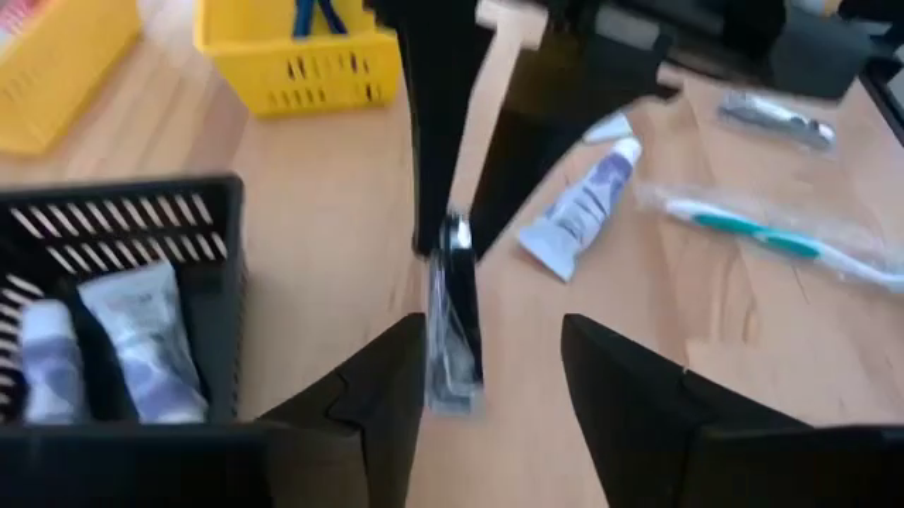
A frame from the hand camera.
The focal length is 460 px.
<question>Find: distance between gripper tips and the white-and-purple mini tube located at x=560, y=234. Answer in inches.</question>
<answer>5.6</answer>
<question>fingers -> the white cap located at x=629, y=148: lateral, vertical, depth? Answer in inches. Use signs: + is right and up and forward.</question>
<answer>+3.6, +1.0, +7.0</answer>
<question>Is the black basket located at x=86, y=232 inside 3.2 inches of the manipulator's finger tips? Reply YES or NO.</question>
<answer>NO</answer>
